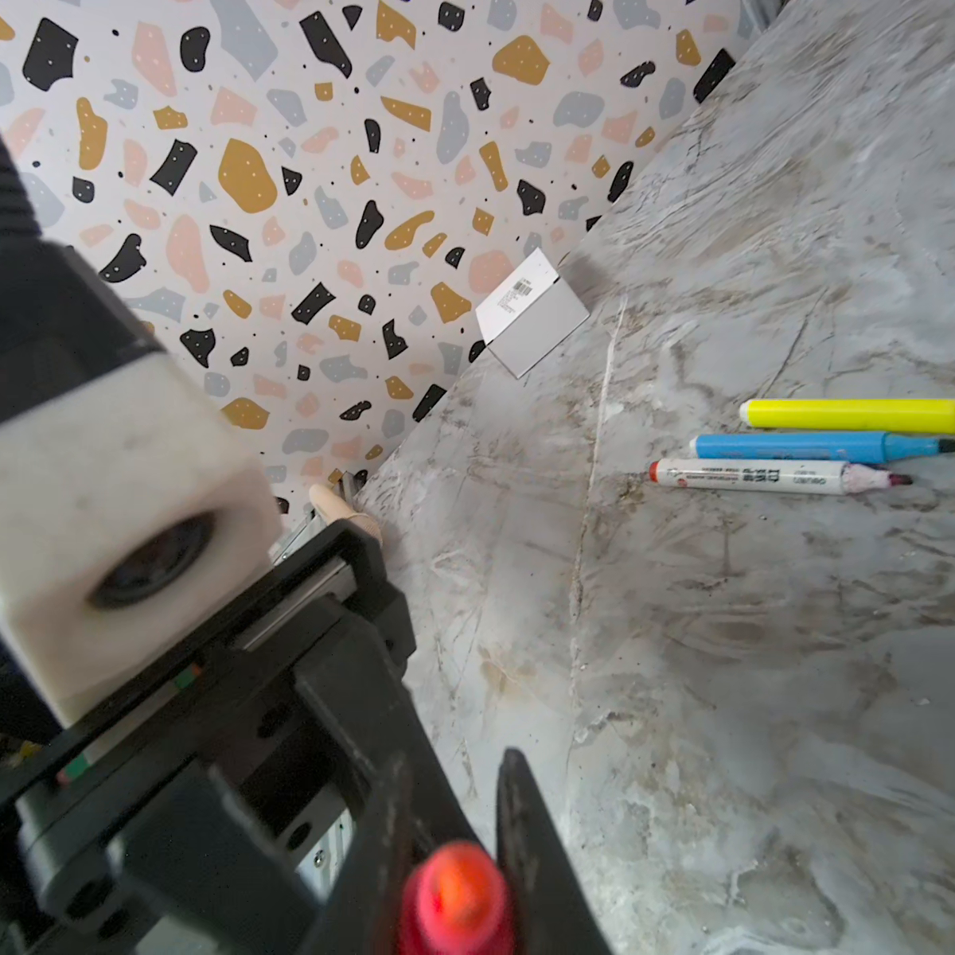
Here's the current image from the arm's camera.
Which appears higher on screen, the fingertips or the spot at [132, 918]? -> the fingertips
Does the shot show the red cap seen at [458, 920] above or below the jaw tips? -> below
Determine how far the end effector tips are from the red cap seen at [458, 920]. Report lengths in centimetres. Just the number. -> 3
